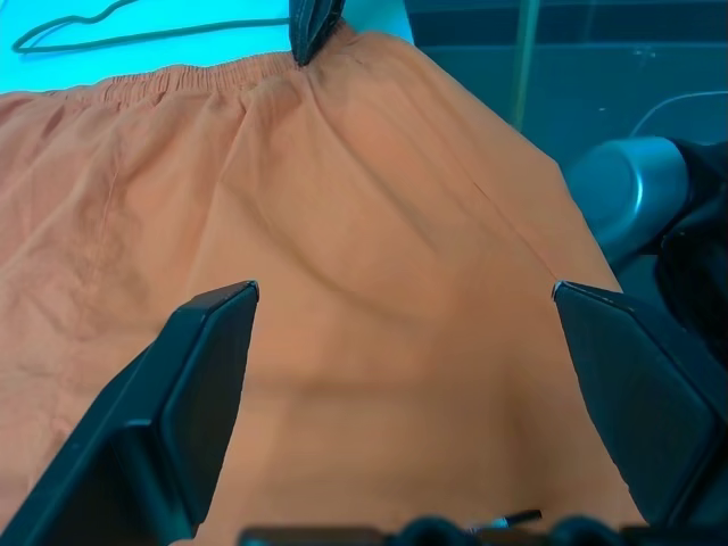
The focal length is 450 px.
(1) Depth-wise, the surface at (317, 118) or the surface at (367, 27): which comes first?
Solution: the surface at (317, 118)
(2) Depth-wise, the surface at (394, 55) or the surface at (298, 471): which comes first?
Solution: the surface at (298, 471)
(3) Depth-wise, the surface at (373, 296) or the surface at (385, 75): which comes first?
Solution: the surface at (373, 296)
(4) Distance of the surface at (643, 146) from camera < 500 mm? Write 1 for yes and 0 for no.
Solution: 1
